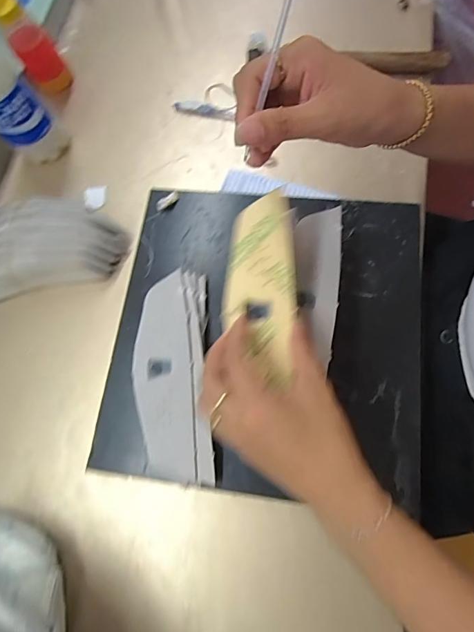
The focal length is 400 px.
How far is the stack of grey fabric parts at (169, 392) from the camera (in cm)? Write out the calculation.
Edges: (170, 273), (181, 484)
Physical span: about 20.0 cm
Apparent span = sqrt((181 - 170)^2 + (484 - 273)^2) = 211 px
Depth = focal length * physical span / apparent span = 400 * 20.0 / 211 = 37.9 cm
